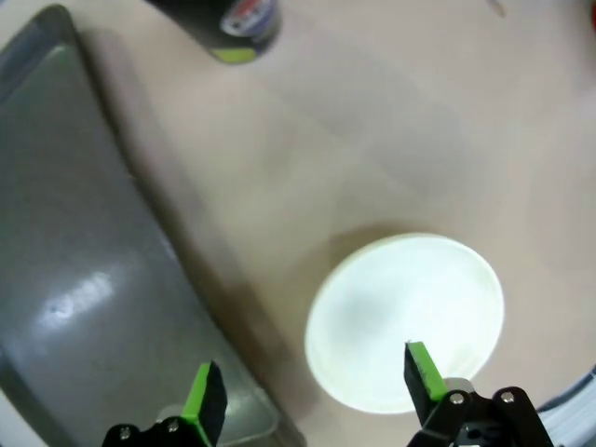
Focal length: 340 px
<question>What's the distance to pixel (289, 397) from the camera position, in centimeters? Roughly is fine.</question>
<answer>The depth is 23 centimeters.</answer>
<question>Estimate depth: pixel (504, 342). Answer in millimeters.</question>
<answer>Maybe 244 millimeters.</answer>
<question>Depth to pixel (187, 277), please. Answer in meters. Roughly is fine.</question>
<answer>0.20 meters, roughly.</answer>
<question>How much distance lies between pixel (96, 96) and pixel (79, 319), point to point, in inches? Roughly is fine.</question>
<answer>Approximately 6 inches.</answer>
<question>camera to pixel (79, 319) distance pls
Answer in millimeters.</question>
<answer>About 200 millimeters from the camera.</answer>
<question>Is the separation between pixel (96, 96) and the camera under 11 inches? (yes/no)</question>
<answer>yes</answer>
